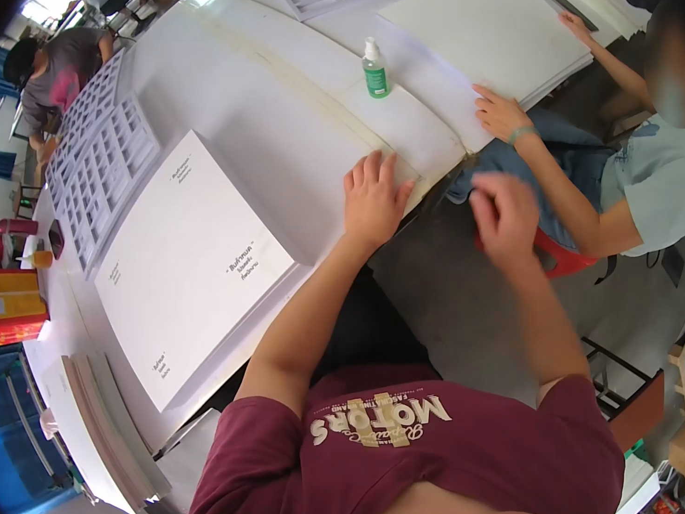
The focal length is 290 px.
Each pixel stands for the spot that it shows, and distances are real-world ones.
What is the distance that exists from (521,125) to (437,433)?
1.437 feet

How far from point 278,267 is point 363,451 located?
0.259 metres

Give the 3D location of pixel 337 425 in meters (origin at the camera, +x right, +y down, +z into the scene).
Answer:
(-0.008, 0.156, 0.232)

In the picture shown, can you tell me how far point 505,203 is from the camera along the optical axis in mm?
275

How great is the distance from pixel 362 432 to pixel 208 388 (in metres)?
0.404

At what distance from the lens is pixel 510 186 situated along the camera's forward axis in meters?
0.273

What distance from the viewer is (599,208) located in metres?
0.409

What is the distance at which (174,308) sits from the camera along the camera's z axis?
42.0 centimetres

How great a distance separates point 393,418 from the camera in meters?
0.246

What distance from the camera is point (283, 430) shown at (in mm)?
213

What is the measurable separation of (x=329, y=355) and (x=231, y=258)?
0.259m

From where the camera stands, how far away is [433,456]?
180 mm

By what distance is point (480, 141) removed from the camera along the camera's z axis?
435 mm

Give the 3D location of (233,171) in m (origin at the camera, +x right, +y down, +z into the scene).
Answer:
(-0.207, -0.161, 0.497)

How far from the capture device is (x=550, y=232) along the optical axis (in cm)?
58.8

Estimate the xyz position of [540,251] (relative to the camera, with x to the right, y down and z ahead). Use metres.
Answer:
(0.722, -0.028, 0.872)
